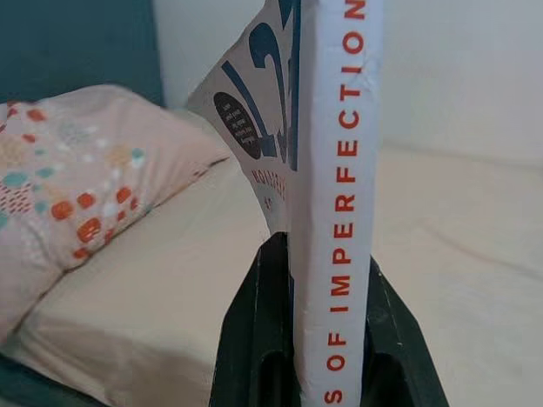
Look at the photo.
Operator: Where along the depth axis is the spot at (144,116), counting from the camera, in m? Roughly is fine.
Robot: I'd estimate 0.80 m.
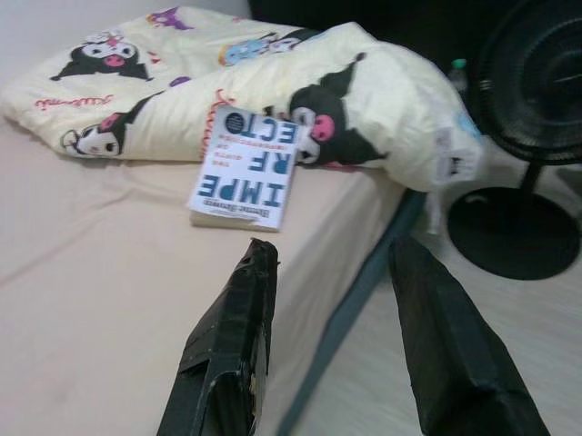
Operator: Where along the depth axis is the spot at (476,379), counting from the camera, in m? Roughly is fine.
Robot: I'd estimate 0.06 m.
